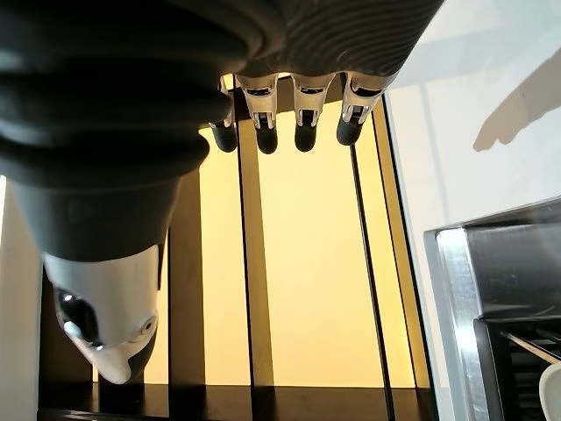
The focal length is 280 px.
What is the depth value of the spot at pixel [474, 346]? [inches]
11.0 in
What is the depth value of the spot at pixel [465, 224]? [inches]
10.3 in
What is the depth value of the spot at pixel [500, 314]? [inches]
10.3 in
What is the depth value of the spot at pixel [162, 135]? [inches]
1.9 in
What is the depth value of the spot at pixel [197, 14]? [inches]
1.7 in
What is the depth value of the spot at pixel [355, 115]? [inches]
5.8 in
